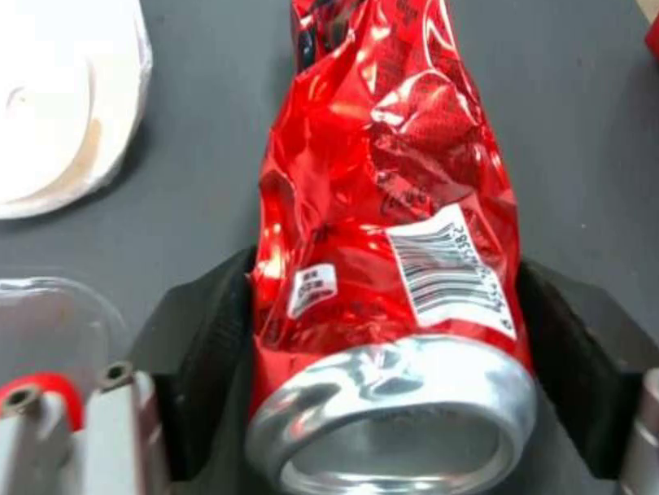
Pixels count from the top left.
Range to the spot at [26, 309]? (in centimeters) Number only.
11.5
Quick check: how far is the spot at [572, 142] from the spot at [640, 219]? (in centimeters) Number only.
3.1
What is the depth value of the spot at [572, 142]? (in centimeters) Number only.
14.5
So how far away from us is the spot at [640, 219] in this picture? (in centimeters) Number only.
12.9
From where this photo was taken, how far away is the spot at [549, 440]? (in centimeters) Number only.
10.8
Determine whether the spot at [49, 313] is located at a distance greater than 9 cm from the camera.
yep
